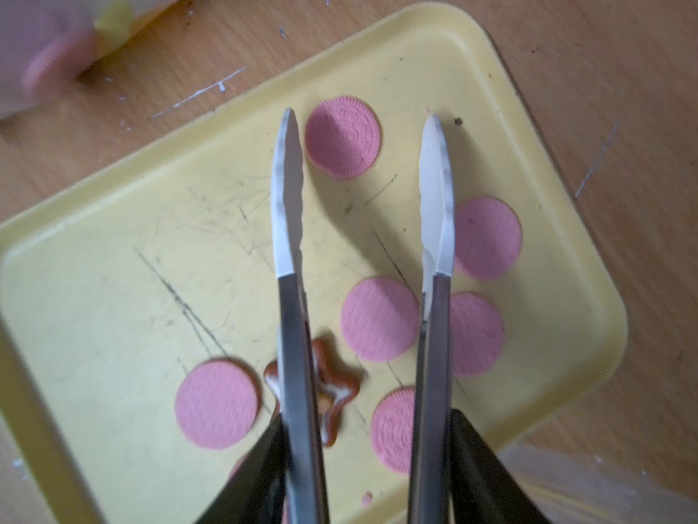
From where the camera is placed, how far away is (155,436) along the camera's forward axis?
0.162 meters

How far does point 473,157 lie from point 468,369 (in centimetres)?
11.3

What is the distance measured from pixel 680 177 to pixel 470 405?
0.598 ft

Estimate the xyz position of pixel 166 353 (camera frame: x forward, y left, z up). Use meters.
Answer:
(0.163, 0.098, -0.046)

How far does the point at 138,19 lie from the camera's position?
0.541 feet

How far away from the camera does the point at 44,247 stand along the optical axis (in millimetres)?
164

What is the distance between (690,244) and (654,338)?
0.058 meters

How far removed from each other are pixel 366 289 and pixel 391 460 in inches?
3.45

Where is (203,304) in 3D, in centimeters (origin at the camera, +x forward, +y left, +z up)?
(16.3, 7.9, -2.1)

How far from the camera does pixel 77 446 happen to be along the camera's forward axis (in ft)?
0.531

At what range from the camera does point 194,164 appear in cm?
16.5

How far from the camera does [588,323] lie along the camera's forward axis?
0.543ft

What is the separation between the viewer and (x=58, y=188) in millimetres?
167

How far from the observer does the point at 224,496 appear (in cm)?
6.5
